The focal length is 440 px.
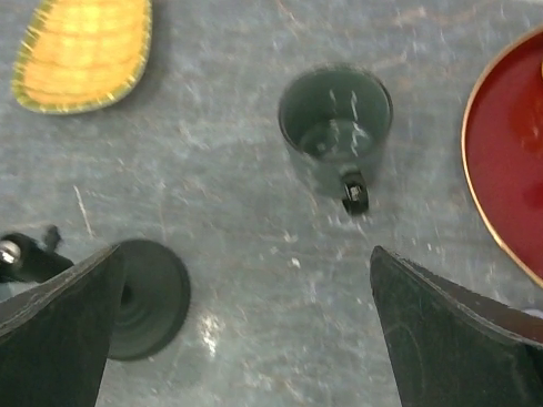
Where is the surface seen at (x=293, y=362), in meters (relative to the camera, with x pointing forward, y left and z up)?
(0.367, -0.018, -0.133)

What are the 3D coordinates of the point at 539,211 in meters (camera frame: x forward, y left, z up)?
(0.377, -0.227, -0.007)

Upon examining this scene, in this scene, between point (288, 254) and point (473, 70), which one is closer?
point (288, 254)

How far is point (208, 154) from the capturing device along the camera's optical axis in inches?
17.72

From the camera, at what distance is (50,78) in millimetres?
505

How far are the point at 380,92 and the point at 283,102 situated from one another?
77 mm

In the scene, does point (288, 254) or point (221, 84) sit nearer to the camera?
point (288, 254)

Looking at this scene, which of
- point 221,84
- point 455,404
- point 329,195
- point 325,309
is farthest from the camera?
point 221,84

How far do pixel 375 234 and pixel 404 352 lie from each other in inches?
11.00

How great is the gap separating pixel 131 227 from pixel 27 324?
1.192 ft

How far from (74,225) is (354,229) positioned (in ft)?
0.94

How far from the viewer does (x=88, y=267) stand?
12.0 centimetres

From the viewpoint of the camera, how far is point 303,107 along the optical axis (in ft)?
1.25

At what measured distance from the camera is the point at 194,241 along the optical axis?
1.374ft

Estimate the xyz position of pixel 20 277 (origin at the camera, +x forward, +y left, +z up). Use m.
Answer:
(0.249, 0.148, -0.044)

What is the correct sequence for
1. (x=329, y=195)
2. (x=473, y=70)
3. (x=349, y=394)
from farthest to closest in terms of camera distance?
1. (x=473, y=70)
2. (x=329, y=195)
3. (x=349, y=394)

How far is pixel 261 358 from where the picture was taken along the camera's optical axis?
37.2cm

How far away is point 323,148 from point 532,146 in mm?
186

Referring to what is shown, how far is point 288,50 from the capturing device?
0.48 m

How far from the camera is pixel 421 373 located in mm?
110

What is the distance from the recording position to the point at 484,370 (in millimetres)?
81

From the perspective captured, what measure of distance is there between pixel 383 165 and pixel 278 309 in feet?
0.55

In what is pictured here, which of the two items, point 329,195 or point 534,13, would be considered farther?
point 534,13
